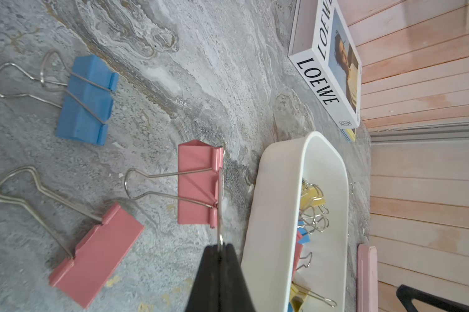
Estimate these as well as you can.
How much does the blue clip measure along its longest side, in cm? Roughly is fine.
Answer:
The object referred to as the blue clip is roughly 5 centimeters long.
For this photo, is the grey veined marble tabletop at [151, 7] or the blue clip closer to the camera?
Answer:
Checking the grey veined marble tabletop against the blue clip, the one with less depth is the blue clip.
